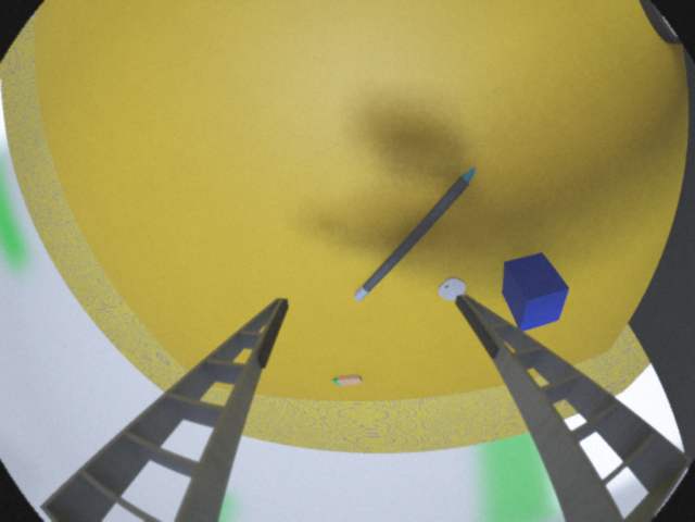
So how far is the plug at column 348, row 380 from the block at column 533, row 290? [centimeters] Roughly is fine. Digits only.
26
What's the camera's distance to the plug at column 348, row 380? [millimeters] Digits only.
315
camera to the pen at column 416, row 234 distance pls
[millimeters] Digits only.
179
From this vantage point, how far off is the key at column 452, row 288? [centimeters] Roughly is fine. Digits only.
21
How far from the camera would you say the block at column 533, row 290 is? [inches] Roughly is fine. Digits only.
6
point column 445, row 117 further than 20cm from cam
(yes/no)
no
